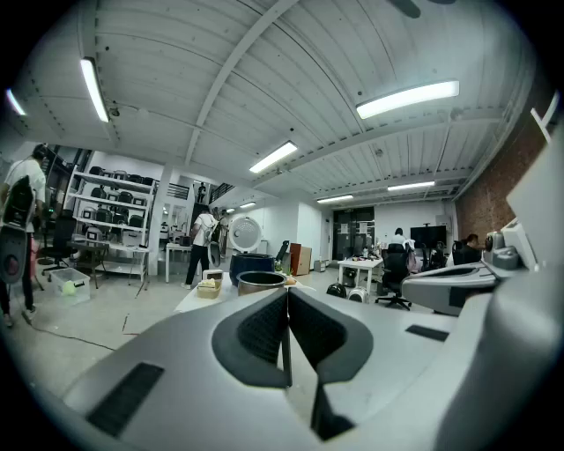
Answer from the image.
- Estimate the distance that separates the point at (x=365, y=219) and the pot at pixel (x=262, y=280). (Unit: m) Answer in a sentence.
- The distance from the point at (x=365, y=219) to the pot at pixel (x=262, y=280) is 5.29m.
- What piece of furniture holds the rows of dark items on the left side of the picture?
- Shelf
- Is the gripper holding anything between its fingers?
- No, there is nothing held between the gripper's fingers.
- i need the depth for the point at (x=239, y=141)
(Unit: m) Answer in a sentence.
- The point at (x=239, y=141) lies at roughly 2.26m from the camera.
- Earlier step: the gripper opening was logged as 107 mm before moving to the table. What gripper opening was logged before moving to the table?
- The gripper opening was logged as 107 mm.
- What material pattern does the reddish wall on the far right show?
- Brick
